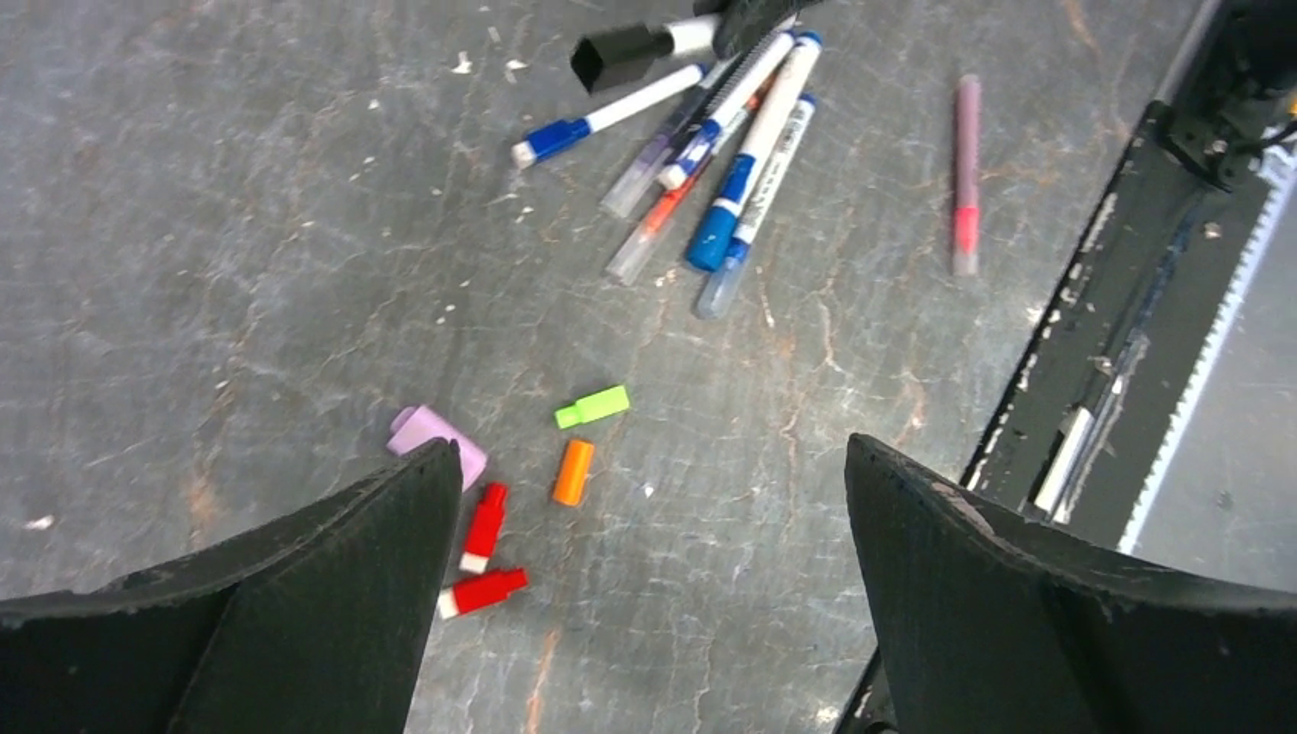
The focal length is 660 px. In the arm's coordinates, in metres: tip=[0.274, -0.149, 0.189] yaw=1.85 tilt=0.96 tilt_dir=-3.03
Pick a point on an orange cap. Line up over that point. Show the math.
Orange cap: at (569, 488)
Going straight down, the gripper lands at: (570, 429)
Gap right in the image ≈ -0.001 m
Gap up in the image ≈ -0.028 m
Image right, in the arm's axes = (cos(yaw), sin(yaw)) = (cos(1.85), sin(1.85)) = (-0.276, 0.961)
Image up, in the arm's axes = (-sin(yaw), cos(yaw)) = (-0.961, -0.276)
Move = gap right · image right + gap up · image up = -0.001 · (-0.276, 0.961) + (-0.028) · (-0.961, -0.276) = (0.027, 0.007) m
New position = tip + move = (0.274, -0.149) + (0.027, 0.007) = (0.301, -0.142) m
Distance to move = √(0.027² + 0.007²) = 0.028 m
Lined up already (within 0.02 m)? 0.028 ≥ 0.02, so no
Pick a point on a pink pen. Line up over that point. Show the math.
Pink pen: at (970, 87)
Going straight down, the gripper lands at: (570, 429)
Gap right in the image ≈ 0.233 m
Gap up in the image ≈ 0.196 m
Image right, in the arm's axes = (cos(yaw), sin(yaw)) = (cos(1.85), sin(1.85)) = (-0.276, 0.961)
Image up, in the arm's axes = (-sin(yaw), cos(yaw)) = (-0.961, -0.276)
Move = gap right · image right + gap up · image up = 0.233 · (-0.276, 0.961) + 0.196 · (-0.961, -0.276) = (-0.253, 0.170) m
New position = tip + move = (0.274, -0.149) + (-0.253, 0.170) = (0.021, 0.021) m
Distance to move = √((-0.253)² + 0.170²) = 0.305 m
Lined up already (within 0.02 m)? 0.305 ≥ 0.02, so no
